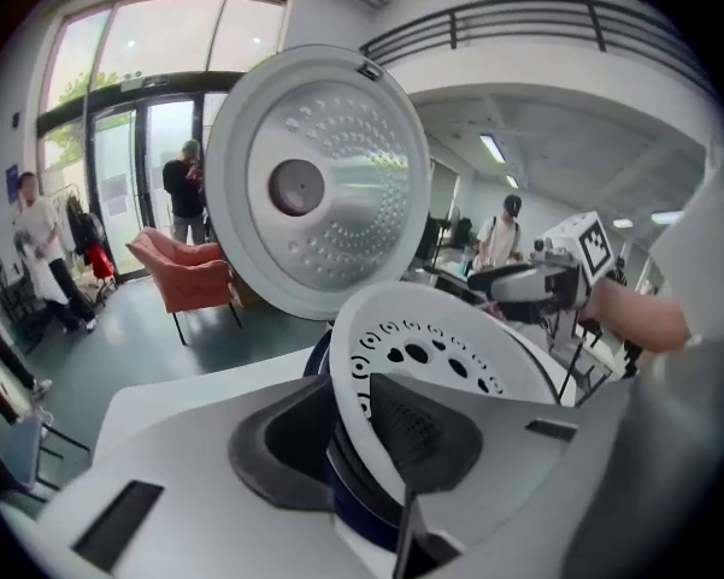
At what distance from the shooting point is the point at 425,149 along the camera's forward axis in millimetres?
200

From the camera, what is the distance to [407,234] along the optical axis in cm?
26.1

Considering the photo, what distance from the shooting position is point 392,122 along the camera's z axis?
160 millimetres

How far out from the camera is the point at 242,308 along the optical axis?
62.43 inches

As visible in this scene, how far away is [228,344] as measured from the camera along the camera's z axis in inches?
47.75

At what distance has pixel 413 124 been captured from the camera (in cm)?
17.0

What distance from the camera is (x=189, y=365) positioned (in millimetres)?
967

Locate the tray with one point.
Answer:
(452, 350)

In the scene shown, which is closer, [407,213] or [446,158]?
[407,213]

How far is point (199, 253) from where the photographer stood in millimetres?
1272

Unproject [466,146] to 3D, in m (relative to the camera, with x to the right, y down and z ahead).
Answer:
(2.451, -3.261, 3.211)

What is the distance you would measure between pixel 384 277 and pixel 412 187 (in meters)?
0.134

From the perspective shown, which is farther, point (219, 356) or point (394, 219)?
point (219, 356)

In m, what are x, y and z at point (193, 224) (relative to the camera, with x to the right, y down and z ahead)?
(-1.830, -0.709, 1.455)

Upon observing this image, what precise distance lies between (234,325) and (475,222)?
7.015m

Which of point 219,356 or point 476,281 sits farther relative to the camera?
point 219,356

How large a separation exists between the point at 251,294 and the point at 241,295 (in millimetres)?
97

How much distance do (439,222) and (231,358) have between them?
4.403 m
